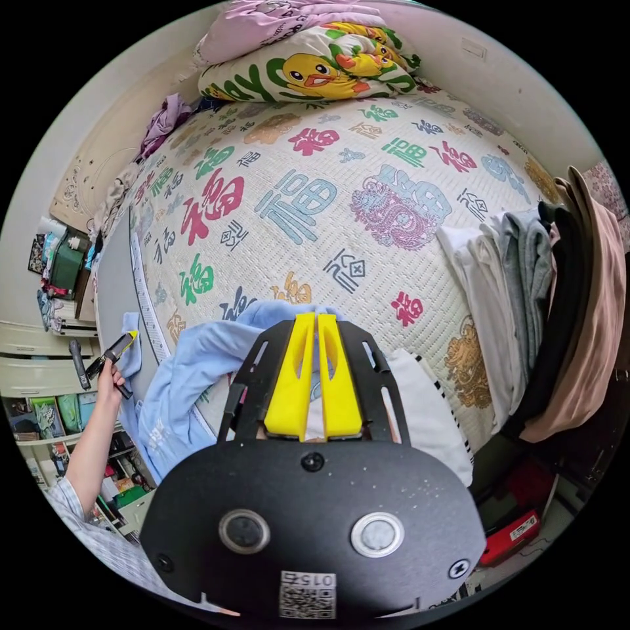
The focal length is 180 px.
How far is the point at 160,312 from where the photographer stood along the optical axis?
36.9 cm

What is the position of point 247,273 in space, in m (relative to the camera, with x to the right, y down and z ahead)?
(-0.123, -0.082, 0.307)

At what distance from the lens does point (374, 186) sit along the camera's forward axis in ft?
0.878

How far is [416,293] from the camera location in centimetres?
24.8

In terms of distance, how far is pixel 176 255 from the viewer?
36.4cm

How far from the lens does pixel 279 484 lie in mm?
38

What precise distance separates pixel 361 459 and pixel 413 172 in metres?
0.416

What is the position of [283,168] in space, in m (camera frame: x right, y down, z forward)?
(-0.071, -0.316, 0.310)

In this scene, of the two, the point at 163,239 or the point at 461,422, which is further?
the point at 163,239

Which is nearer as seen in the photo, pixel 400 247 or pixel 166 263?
pixel 400 247

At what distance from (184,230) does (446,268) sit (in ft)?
1.876

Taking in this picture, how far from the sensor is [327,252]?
279mm

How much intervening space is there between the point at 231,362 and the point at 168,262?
0.330 metres

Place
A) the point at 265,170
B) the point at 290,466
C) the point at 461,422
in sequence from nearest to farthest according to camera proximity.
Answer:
the point at 290,466, the point at 461,422, the point at 265,170

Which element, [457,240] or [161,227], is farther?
[161,227]

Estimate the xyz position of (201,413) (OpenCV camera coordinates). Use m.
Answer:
(-0.250, 0.201, 0.324)

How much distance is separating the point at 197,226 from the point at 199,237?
0.041 meters

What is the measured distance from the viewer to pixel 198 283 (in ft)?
1.099

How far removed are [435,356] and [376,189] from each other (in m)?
0.291

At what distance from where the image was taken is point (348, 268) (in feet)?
0.888

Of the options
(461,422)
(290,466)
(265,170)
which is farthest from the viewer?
(265,170)

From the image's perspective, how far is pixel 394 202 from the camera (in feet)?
0.852

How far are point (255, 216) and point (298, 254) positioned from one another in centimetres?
13.0
